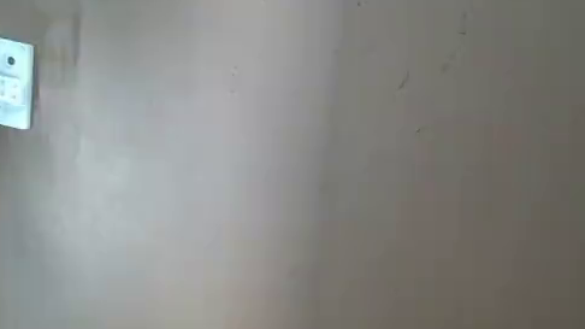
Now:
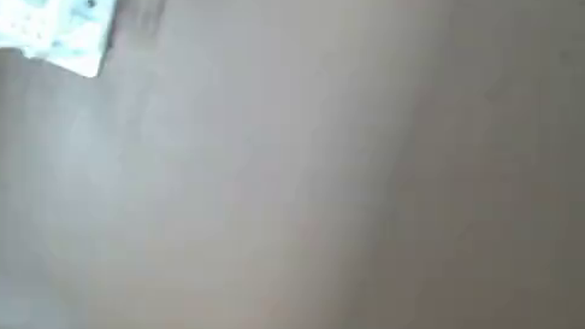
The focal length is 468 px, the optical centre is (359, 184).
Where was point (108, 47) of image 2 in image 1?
[34, 99]
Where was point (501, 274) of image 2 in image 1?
[448, 253]
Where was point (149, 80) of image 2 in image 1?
[78, 122]
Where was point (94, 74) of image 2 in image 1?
[26, 126]
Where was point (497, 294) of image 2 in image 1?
[449, 274]
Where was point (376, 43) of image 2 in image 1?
[280, 51]
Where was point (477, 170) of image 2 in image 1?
[402, 156]
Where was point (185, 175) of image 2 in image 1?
[128, 206]
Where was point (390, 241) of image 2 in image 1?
[333, 238]
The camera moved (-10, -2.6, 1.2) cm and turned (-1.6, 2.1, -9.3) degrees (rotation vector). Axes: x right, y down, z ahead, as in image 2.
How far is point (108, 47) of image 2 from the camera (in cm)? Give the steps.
Match in image 1: (34, 99)
Lens distortion: small
With the camera's turn undone = (34, 99) rotated by (1.6, -2.1, 9.3) degrees = (25, 28)
Shift in x = 25 - 108 = -83 px
Pixels from centre = 25 - 359 = -334 px
Depth = (focal length * move right - pixels from centre * move ahead) / shift = (468 * (-10) - (-334) * 1.2) / (-83) = (-4680 - (-400.8)) / (-83) = -4279.2 / (-83) = 51.6 cm
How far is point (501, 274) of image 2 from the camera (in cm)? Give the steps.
Match in image 1: (448, 253)
Lens distortion: small
With the camera's turn undone = (448, 253) rotated by (1.6, -2.1, 9.3) degrees = (419, 251)
Shift in x = 419 - 501 = -82 px
Pixels from centre = 419 - 359 = 60 px
Depth = (focal length * move right - pixels from centre * move ahead) / shift = (468 * (-10) - 60 * 1.2) / (-82) = (-4680 - 72) / (-82) = -4752 / (-82) = 58.0 cm
